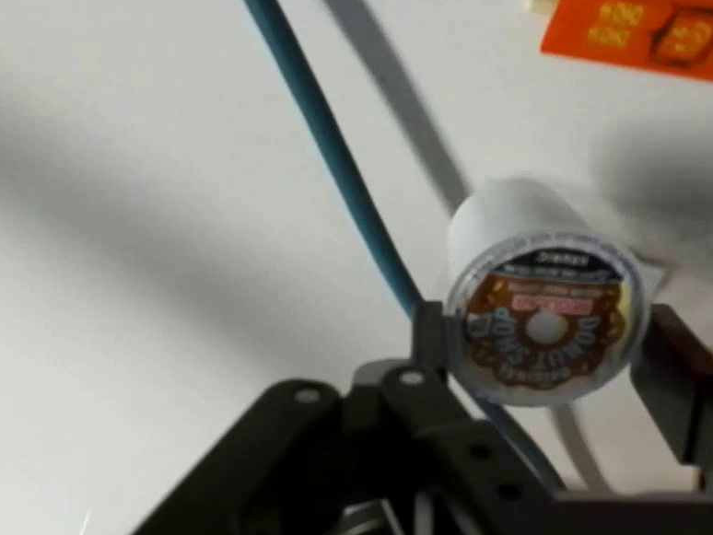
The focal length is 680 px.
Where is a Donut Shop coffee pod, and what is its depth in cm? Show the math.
Position in the image: (547, 299)
Endpoints: (451, 289), (646, 297)
Span in the image = sqrt((646 - 451)^2 + (297 - 289)^2) = 195 px
Actual span: about 4.6 cm
Depth = focal length * actual span / span in the image = 680 * 4.6 / 195 = 16.0 cm
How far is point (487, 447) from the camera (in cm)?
9.7
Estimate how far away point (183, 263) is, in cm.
25.9
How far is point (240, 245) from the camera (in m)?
0.256
